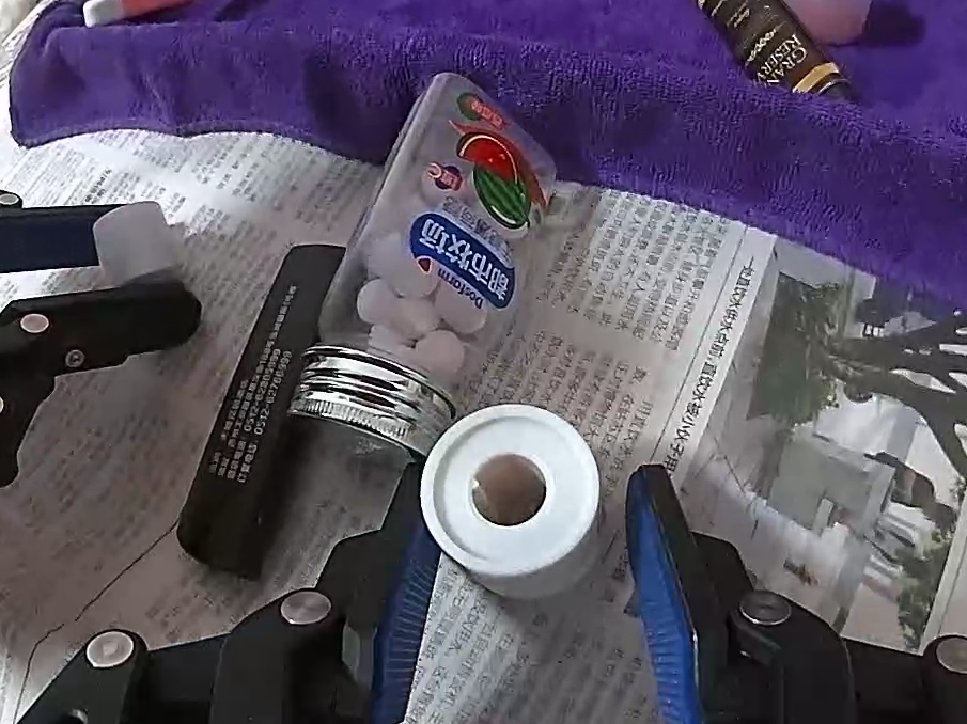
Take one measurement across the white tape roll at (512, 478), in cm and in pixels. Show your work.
Actual size ≈ 2.8 cm
Edges: (421, 503), (598, 500)
Size in pixels = sqrt((598 - 421)^2 + (503 - 500)^2) = 177 px
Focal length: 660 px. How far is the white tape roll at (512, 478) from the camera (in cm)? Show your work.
Depth = focal length * actual size / size in pixels = 660 * 2.8 / 177 = 10.4 cm
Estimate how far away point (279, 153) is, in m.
0.185
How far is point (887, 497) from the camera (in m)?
0.116
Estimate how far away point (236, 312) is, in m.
0.159
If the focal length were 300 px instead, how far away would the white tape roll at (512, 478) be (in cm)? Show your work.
Depth = focal length * actual size / size in pixels = 300 * 2.8 / 177 = 4.7 cm
